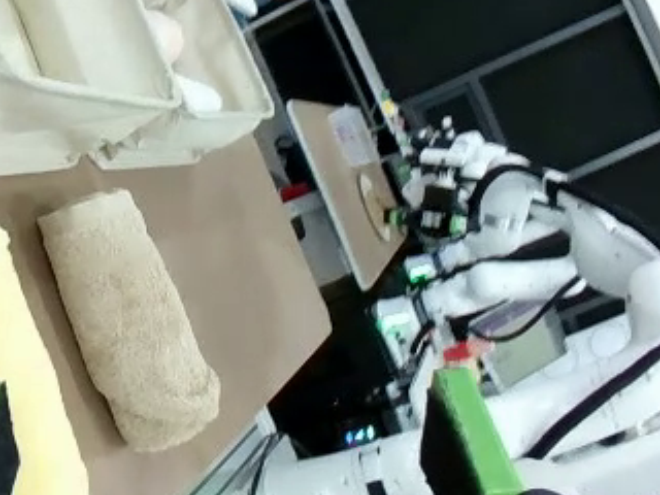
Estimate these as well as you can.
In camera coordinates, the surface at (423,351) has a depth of 2.417 metres.
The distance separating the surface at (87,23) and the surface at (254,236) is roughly 0.483 metres.
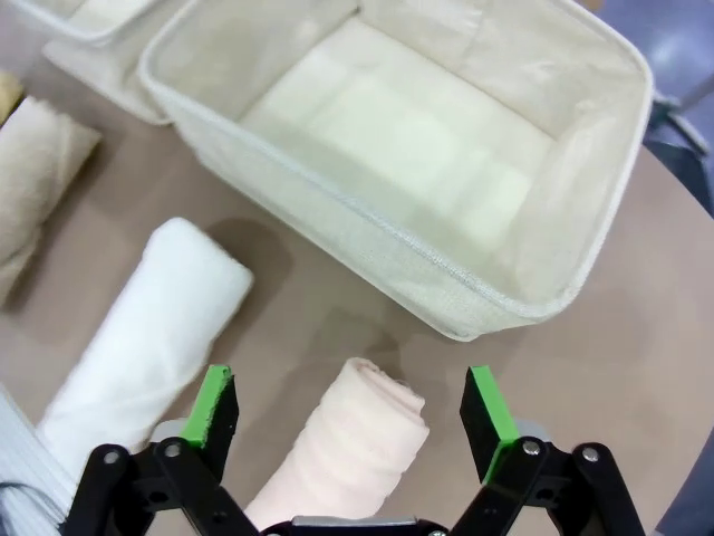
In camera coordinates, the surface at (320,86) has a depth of 0.324 metres.
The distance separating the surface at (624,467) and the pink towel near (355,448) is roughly 0.260 metres.
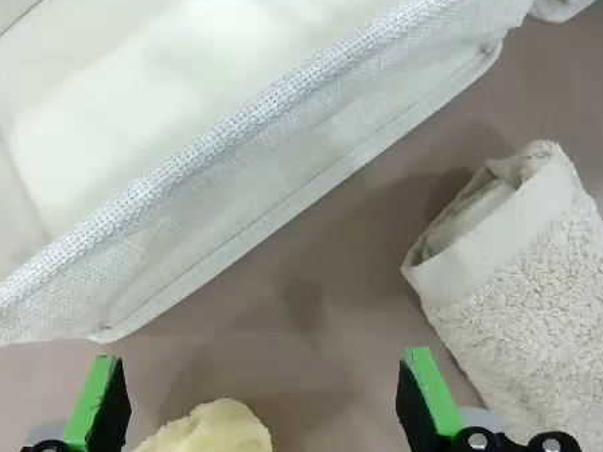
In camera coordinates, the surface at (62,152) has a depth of 0.251 metres.
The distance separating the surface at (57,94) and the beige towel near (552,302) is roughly 0.274 metres.
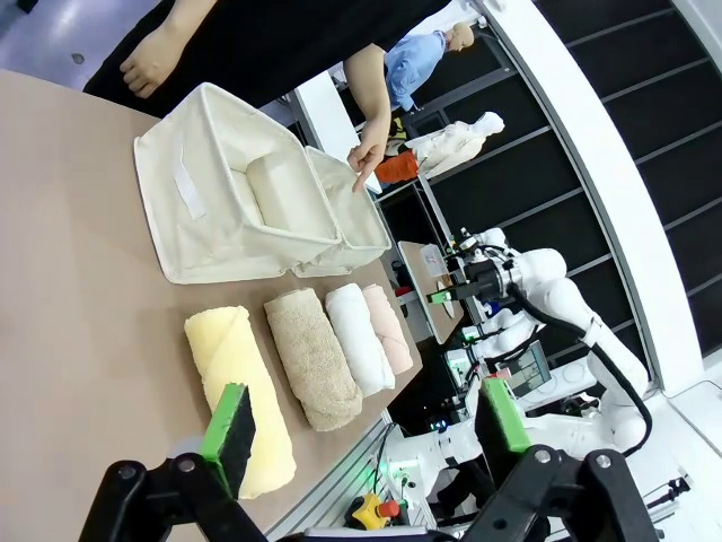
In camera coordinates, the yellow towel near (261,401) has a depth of 0.414 metres.
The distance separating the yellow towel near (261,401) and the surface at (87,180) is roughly 0.320 metres.
